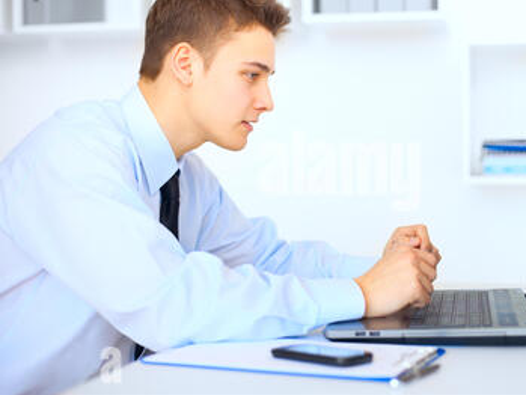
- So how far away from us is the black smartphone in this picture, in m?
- Close to 1.38 m.
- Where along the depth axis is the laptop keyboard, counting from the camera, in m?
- Somewhere near 1.67 m.
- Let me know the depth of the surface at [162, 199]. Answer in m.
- Around 1.86 m.
